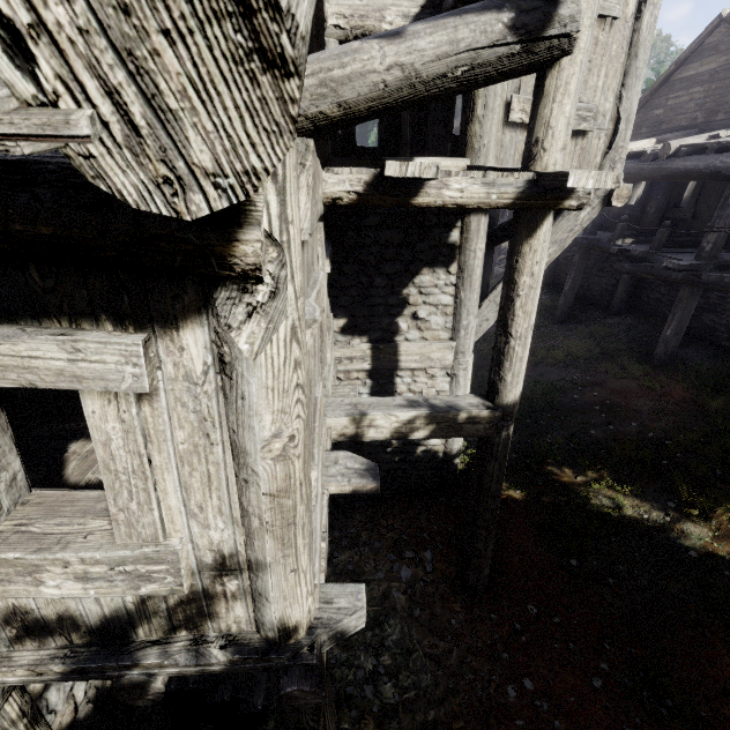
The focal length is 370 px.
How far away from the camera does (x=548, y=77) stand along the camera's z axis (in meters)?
3.41

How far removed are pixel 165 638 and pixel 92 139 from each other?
288cm

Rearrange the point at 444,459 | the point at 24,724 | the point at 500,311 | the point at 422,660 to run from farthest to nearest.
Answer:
the point at 444,459
the point at 422,660
the point at 500,311
the point at 24,724

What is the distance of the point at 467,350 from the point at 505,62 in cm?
436

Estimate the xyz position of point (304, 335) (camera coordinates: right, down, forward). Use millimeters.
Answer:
(-294, -141, 1779)

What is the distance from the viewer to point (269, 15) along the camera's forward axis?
642mm

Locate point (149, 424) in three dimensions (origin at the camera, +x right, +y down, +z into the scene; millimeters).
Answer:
(-1039, 287, 1776)

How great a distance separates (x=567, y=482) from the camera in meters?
7.64

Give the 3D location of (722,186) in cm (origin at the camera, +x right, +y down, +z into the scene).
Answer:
(1033, -516, 1074)

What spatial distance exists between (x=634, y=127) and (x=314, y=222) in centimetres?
1781

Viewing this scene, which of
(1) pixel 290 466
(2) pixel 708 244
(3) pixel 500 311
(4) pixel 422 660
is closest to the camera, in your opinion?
(1) pixel 290 466

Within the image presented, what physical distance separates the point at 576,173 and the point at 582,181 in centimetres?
9

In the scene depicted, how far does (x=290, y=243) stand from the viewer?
152cm

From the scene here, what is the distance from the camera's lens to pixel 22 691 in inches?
108

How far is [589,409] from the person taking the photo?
29.6ft

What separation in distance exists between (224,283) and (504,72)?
3376 millimetres

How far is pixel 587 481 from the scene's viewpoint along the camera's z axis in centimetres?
755

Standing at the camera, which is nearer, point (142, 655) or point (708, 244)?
point (142, 655)

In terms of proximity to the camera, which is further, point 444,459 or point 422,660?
point 444,459

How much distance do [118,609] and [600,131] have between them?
7941mm

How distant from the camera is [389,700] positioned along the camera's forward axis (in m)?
5.18

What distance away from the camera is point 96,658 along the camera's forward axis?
228 cm

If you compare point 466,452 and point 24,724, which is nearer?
point 24,724
